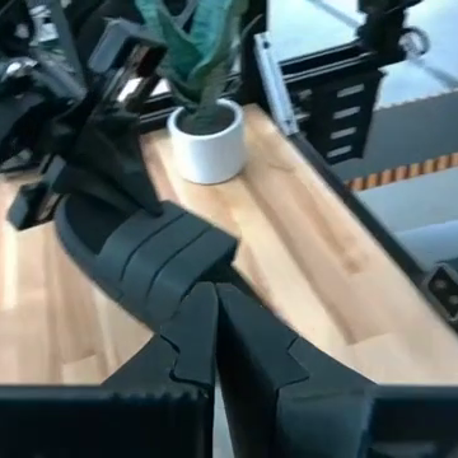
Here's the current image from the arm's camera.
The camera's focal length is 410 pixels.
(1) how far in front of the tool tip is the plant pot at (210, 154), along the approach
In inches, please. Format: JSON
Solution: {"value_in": 16.8}
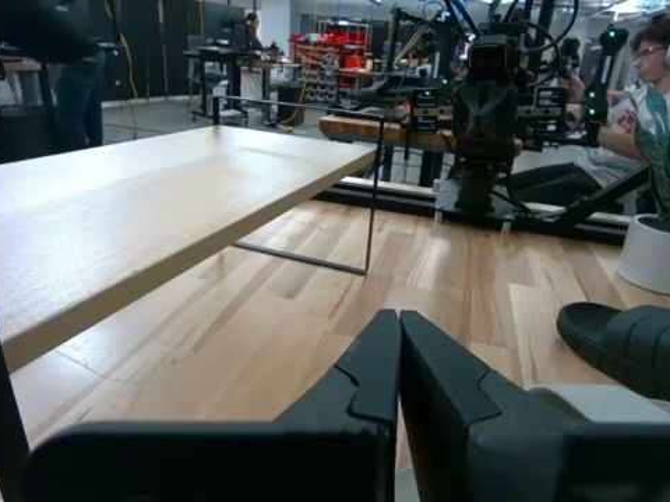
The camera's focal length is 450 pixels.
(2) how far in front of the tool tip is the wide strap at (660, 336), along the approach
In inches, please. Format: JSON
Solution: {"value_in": 8.8}
